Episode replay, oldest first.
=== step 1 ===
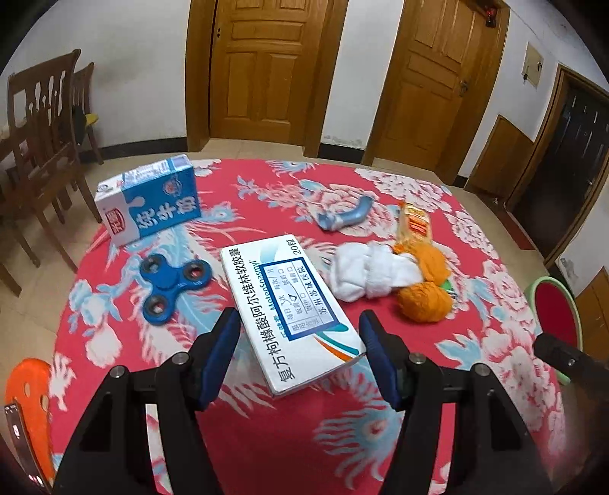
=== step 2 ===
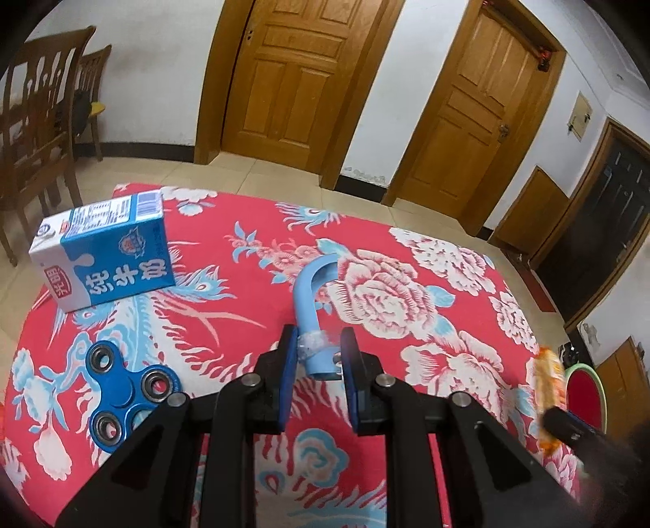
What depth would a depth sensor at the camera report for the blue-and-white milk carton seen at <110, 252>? 117 millimetres
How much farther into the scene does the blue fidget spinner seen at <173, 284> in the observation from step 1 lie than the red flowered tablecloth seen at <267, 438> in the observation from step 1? 56 millimetres
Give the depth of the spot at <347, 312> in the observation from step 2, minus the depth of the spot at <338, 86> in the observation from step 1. -1052 millimetres
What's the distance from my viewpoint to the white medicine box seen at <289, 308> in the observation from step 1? 113 millimetres
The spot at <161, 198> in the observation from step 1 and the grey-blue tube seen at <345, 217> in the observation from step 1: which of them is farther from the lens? the grey-blue tube seen at <345, 217> in the observation from step 1
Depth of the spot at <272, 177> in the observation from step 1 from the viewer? 318 millimetres
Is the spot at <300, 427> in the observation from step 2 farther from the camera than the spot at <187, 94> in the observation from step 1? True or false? false
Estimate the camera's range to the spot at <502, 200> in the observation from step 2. 1667 millimetres
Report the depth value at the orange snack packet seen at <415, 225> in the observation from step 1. 252 millimetres
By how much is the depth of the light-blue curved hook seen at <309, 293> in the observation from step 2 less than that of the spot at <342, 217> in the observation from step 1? 120 millimetres
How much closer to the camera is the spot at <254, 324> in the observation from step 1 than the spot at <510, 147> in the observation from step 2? 1297 millimetres
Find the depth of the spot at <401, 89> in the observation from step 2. 1146 millimetres
